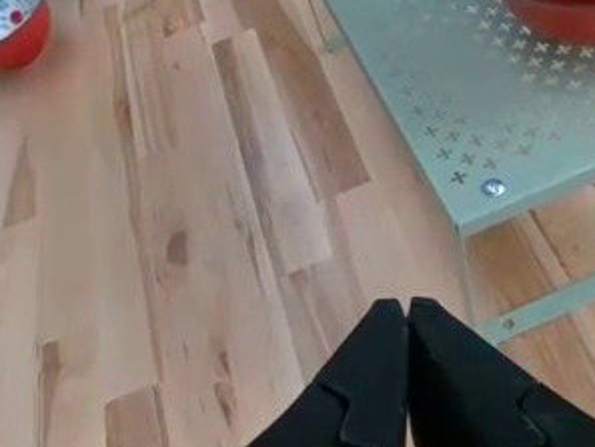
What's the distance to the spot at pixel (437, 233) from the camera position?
Looking through the camera, the spot at pixel (437, 233) is about 44 cm away.
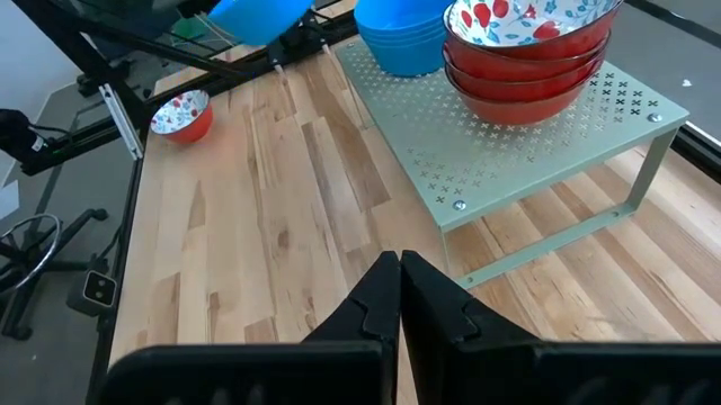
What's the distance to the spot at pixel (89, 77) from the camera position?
Looking through the camera, the spot at pixel (89, 77) is about 68 cm away.
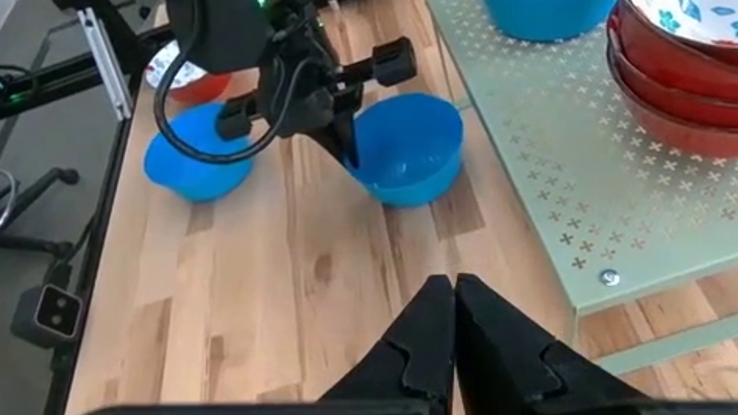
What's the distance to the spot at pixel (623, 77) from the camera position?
Looking through the camera, the spot at pixel (623, 77) is about 24 cm away.
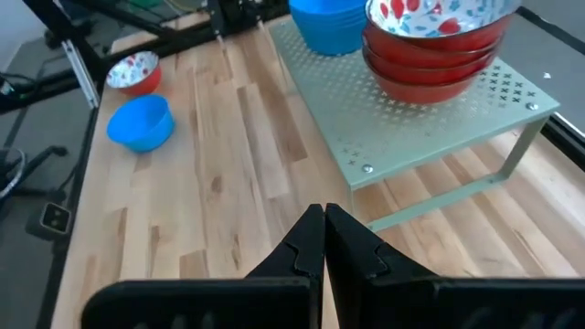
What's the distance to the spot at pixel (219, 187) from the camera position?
Looking through the camera, the spot at pixel (219, 187) is about 47 cm away.
